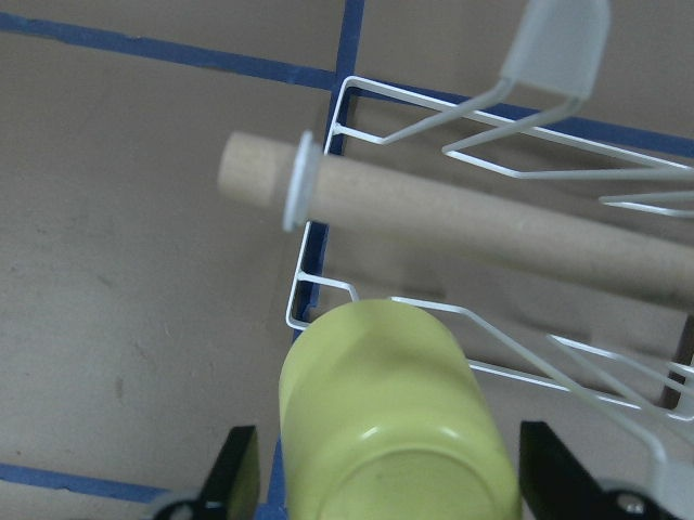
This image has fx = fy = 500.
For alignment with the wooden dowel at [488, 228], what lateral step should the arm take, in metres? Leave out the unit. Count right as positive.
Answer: +0.015
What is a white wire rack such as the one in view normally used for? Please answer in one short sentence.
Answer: It is normally used to hold or organize household items, such as dishes or cups.
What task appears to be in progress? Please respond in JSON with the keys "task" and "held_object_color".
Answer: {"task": "moving a held object at a wire rack", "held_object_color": "yellow-green"}
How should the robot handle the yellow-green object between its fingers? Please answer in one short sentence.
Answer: It should keep a steady, moderate grip on the sides of the object so that it does not slip.
